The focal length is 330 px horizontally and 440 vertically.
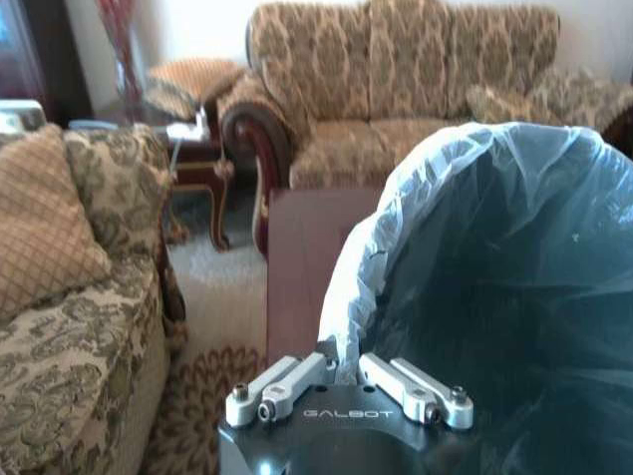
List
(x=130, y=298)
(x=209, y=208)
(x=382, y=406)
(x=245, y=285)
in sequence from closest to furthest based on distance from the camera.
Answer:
1. (x=382, y=406)
2. (x=130, y=298)
3. (x=245, y=285)
4. (x=209, y=208)

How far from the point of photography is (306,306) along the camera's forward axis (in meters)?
0.754

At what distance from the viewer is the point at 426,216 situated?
0.199 meters

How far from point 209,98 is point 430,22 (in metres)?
1.392

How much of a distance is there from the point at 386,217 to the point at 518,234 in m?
0.119

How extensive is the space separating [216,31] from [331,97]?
846 mm

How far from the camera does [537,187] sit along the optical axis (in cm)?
21.2

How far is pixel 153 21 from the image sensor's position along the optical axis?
6.907 feet

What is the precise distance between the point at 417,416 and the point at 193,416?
119.8 centimetres

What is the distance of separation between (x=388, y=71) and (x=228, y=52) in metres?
1.071

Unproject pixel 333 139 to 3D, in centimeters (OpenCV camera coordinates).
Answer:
(9.5, -40.3, 177.6)

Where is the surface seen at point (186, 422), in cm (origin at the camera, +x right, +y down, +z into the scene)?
(-45.0, 48.3, 112.4)

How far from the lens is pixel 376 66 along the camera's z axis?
6.735ft

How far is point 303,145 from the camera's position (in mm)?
1694

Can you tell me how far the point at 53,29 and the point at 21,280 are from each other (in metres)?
1.673

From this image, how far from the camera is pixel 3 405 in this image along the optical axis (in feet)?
2.117

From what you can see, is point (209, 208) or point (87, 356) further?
point (209, 208)

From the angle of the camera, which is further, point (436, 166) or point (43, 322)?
point (43, 322)

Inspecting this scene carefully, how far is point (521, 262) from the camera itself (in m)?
0.241

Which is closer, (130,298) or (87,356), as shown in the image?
(87,356)

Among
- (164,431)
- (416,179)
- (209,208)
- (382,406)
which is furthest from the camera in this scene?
(209,208)

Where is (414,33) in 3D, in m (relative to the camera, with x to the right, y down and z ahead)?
(0.617, -0.962, 2.025)

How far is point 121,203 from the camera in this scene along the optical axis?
1.021 metres
